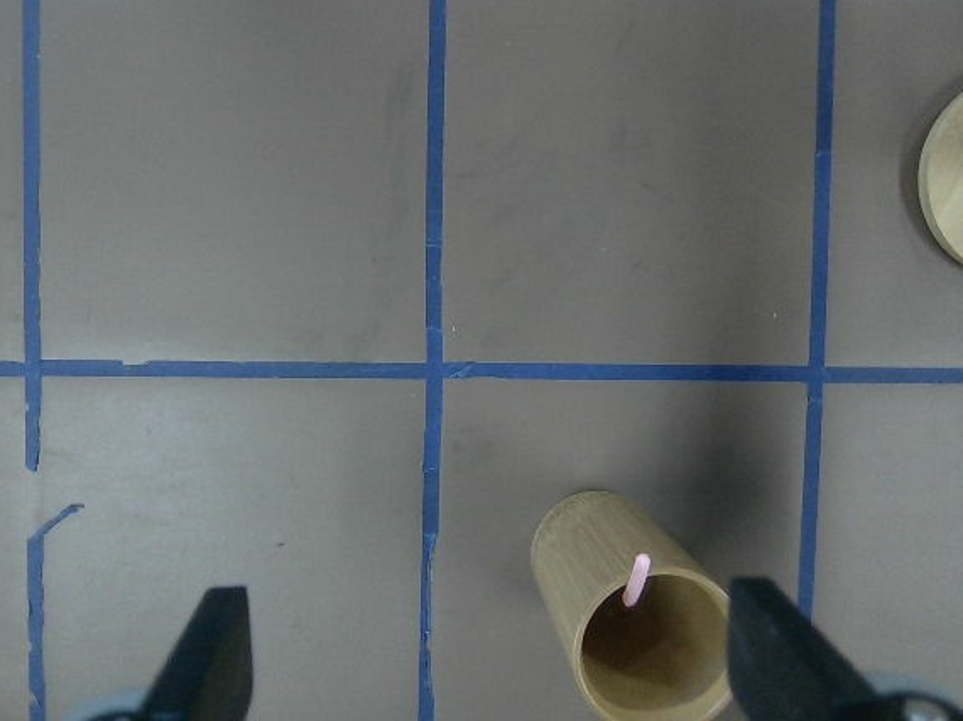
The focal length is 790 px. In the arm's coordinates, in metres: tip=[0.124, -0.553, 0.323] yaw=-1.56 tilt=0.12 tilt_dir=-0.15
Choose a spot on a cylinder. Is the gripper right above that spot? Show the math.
Cylinder: pixel (649, 661)
Where the gripper would land: (438, 413)
Error right in the picture ≈ 0.111 m
Error up in the picture ≈ -0.132 m
Picture right, in the arm's axes = (cos(yaw), sin(yaw)) = (cos(-1.56), sin(-1.56)) = (0.011, -1.000)
Picture up, in the arm's axes = (-sin(yaw), cos(yaw)) = (1.000, 0.011)
Move = error right · picture right + error up · picture up = 0.111 · (0.011, -1.000) + (-0.132) · (1.000, 0.011) = (-0.131, -0.112) m
Goal = tip + move = (0.124, -0.553) + (-0.131, -0.112) = (-0.007, -0.665) m
Length of the move = √((-0.131)² + (-0.112)²) = 0.172 m
Lined up (within 0.02 m)? 0.172 ≥ 0.02, so no
